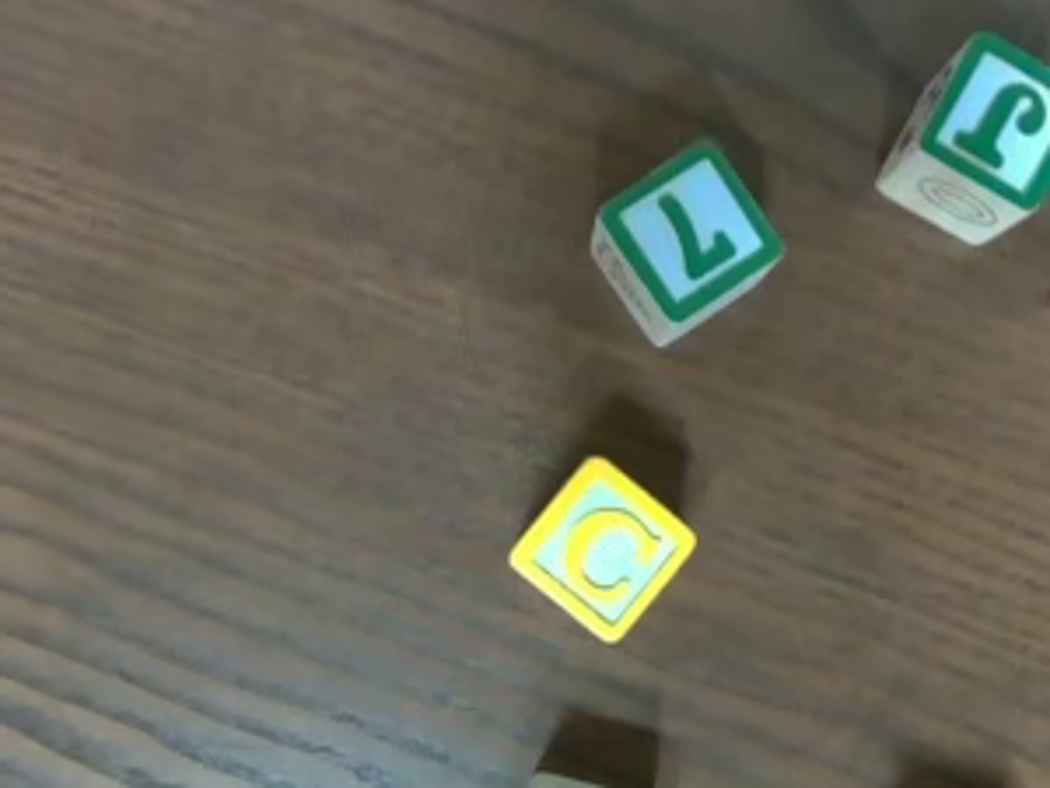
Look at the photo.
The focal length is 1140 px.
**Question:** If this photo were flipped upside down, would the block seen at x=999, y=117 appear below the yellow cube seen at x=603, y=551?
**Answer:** Yes

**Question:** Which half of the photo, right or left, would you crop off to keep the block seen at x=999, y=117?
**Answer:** Left

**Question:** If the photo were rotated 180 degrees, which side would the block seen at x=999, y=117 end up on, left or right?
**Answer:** Left

